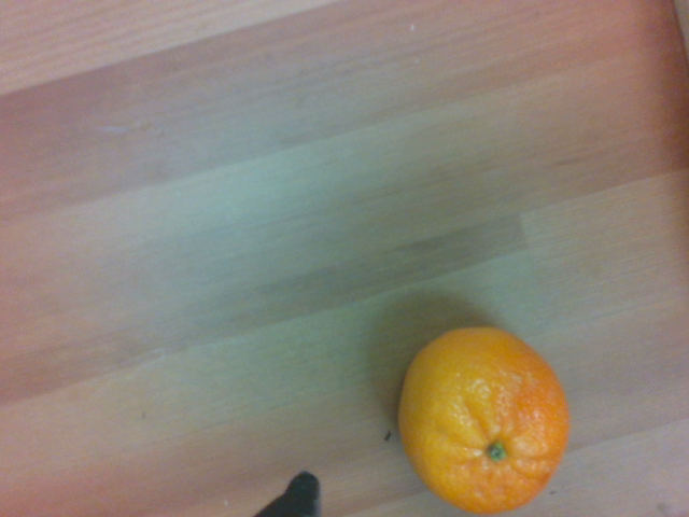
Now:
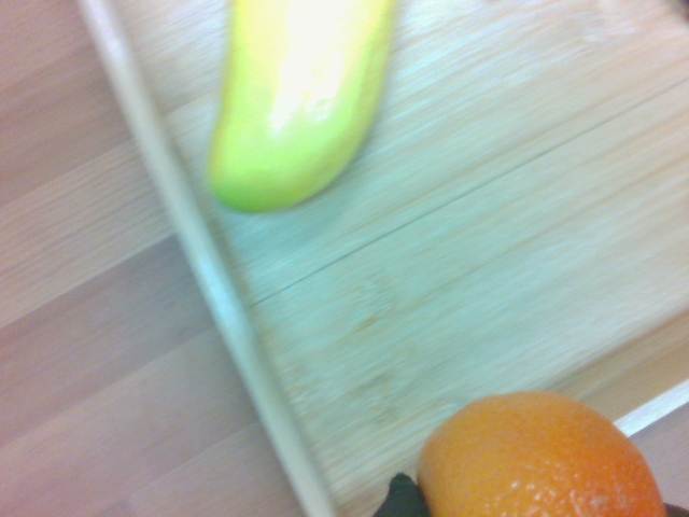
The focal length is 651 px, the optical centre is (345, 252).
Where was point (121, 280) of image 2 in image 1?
out of view
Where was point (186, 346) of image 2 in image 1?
[619, 57]
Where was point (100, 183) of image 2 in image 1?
out of view
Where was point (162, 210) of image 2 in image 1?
out of view
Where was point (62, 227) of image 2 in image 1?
out of view
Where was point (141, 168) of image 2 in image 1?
out of view
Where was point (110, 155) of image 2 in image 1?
out of view
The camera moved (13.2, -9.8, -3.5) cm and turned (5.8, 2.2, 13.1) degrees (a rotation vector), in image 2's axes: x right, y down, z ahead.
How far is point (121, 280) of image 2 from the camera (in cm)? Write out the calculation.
In image 1: out of view, so can't triangulate
Depth ≈ 26.3 cm
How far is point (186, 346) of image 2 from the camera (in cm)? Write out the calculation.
In image 1: (619, 57)
Lens distortion: small
Without the rotation = (619, 57) rotated by (-5.8, -2.2, -13.1) degrees = (541, 77)
Shift in x = 541 - 186 = 355 px
Pixels from centre = 541 - 345 = 196 px
Depth = (focal length · move right - pixels from centre · move ahead) / shift = (651 · 13.2 - 196 · (-3.5)) / 355 = (8593.2 - (-686)) / 355 = 9279.2 / 355 = 26.1 cm
